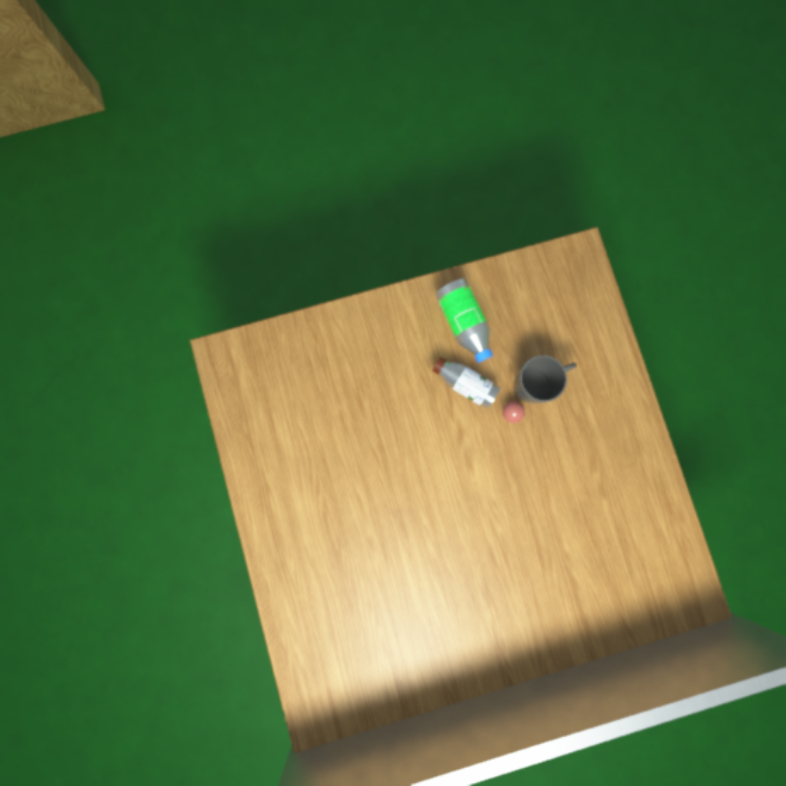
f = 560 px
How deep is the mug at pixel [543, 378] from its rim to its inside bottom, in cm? 7.3
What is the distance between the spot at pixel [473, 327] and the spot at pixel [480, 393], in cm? 11.4
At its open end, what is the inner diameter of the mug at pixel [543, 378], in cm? 7.3
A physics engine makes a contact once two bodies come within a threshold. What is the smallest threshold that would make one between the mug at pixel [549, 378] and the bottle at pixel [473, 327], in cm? 5.2
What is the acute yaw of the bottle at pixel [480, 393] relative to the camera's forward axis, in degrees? 63
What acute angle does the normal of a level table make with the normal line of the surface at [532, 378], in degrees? 0
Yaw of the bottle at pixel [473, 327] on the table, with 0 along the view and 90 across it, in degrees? 29
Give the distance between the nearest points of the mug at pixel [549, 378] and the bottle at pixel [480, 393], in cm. 2.6
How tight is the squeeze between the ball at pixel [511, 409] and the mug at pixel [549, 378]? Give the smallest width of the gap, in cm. 0.8
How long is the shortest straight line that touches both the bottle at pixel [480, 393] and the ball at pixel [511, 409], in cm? 2.3
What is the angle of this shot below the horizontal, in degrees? 83
